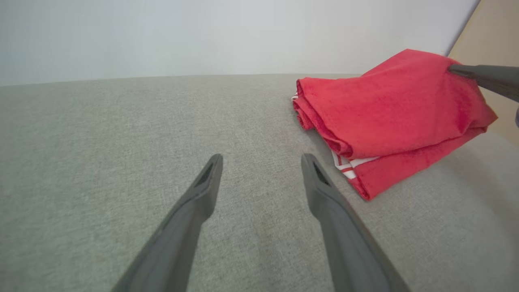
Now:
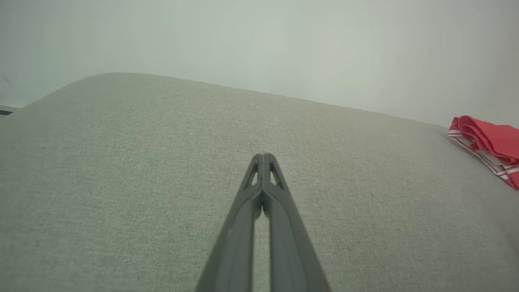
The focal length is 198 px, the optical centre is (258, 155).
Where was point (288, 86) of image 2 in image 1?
[188, 64]
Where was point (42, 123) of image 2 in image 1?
out of view
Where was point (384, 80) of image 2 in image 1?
[296, 36]
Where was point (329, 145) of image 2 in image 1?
[230, 144]
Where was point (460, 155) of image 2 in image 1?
hidden
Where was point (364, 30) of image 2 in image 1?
out of view
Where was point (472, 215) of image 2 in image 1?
[423, 185]
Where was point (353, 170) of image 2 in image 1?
[269, 175]
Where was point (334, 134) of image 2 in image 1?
[238, 122]
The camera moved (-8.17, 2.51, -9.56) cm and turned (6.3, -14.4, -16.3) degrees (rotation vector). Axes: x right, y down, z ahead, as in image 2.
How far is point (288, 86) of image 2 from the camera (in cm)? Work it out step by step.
Match in image 1: (188, 64)
Lens distortion: small
Without the rotation = (188, 64) rotated by (-6.3, 14.4, 16.3) degrees = (264, 84)
Shift in x = 264 - 288 = -24 px
Pixels from centre = 264 - 258 = 6 px
Depth = (focal length * move right - pixels from centre * move ahead) / shift = (198 * (-8.17) - 6 * (-9.56)) / (-24) = (-1617.66 - (-57.36)) / (-24) = -1560.3 / (-24) = 65.0 cm
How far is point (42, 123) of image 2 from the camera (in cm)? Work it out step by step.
Match in image 1: out of view, so can't triangulate
Depth ~ 23.0 cm
